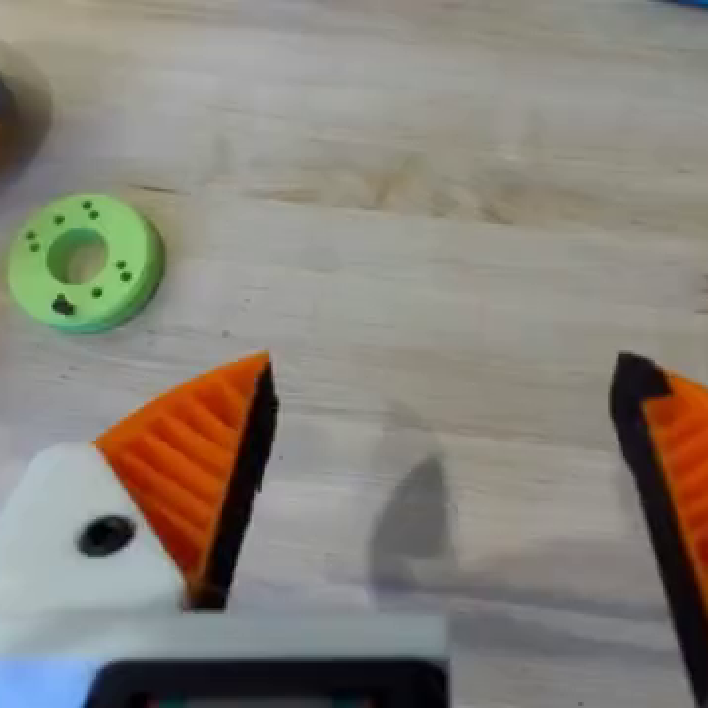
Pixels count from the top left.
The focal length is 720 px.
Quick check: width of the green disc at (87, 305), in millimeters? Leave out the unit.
86
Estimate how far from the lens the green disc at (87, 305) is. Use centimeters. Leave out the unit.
42.8
